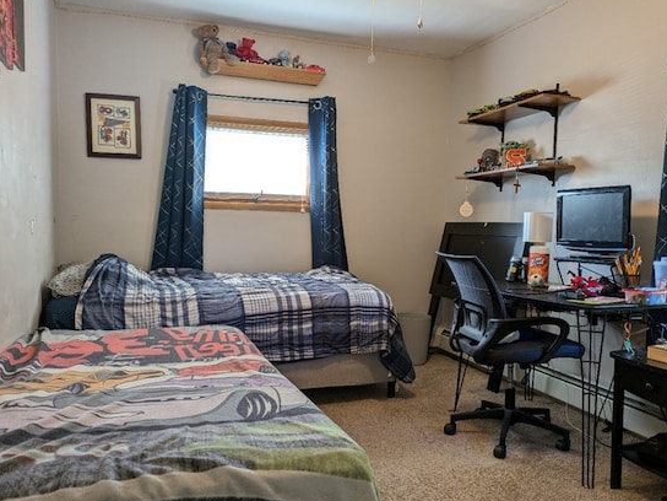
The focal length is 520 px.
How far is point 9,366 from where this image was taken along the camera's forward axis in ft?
6.03

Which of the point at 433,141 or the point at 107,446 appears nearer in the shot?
the point at 107,446

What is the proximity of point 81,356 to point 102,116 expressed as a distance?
7.83 feet

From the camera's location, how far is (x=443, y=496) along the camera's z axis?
207 centimetres

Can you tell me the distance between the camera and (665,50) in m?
2.68

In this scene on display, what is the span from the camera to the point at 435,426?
282 centimetres

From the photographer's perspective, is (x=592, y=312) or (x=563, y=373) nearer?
(x=592, y=312)

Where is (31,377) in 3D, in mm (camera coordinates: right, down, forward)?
(-1013, 426, 1753)

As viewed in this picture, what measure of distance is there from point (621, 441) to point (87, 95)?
3914 millimetres

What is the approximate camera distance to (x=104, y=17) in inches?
149

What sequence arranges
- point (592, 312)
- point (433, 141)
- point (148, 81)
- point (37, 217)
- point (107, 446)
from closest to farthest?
1. point (107, 446)
2. point (592, 312)
3. point (37, 217)
4. point (148, 81)
5. point (433, 141)

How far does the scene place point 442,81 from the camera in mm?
4634

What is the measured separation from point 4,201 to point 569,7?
11.0 ft

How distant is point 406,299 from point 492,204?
3.74 feet

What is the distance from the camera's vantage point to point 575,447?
2569 millimetres

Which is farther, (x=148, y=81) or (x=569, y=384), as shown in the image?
(x=148, y=81)

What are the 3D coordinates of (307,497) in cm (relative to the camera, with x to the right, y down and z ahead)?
(-6, 53, 110)

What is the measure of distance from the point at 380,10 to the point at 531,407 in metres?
2.83

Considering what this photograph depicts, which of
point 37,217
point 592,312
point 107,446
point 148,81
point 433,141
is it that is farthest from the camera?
point 433,141

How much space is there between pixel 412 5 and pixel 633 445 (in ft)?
9.58

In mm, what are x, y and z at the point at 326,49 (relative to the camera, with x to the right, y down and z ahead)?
(-54, -1654, 4309)

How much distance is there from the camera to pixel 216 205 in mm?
4081

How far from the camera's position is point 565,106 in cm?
334
